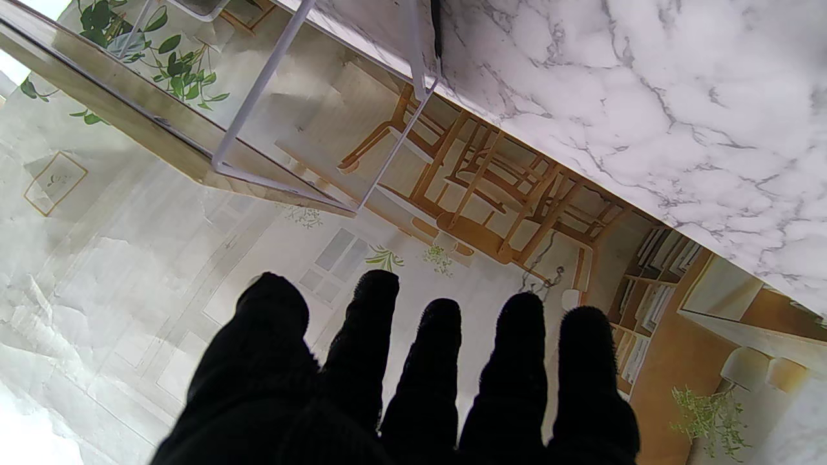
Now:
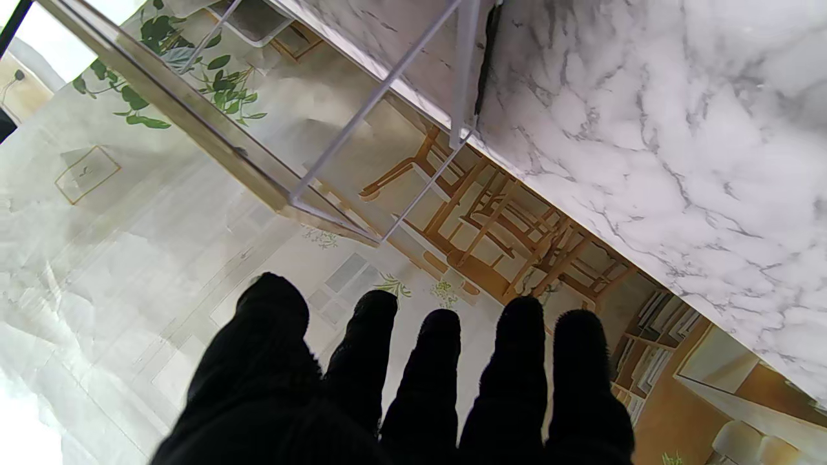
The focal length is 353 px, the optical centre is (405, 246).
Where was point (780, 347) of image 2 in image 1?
[782, 267]
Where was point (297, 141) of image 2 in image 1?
[264, 119]
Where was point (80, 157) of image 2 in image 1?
[44, 166]
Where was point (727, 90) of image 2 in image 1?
out of view
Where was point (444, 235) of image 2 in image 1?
[431, 198]
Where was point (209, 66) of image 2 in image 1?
[160, 49]
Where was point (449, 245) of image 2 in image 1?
[437, 208]
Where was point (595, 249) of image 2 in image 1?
[588, 193]
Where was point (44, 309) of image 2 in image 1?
[38, 325]
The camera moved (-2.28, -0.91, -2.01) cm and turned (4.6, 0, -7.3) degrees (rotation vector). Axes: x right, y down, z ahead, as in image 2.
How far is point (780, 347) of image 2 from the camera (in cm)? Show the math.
Match in image 1: (782, 267)
Lens distortion: small
With the camera's turn undone = (782, 267) rotated by (-4.6, 0, 7.3) degrees = (780, 344)
Disparity in y = 344 - 347 = -3 px, too small to triangulate
Estimated depth ~ 34.0 cm
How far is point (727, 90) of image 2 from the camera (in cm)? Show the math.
Match in image 1: out of view, so can't triangulate
Estimated depth ~ 16.6 cm
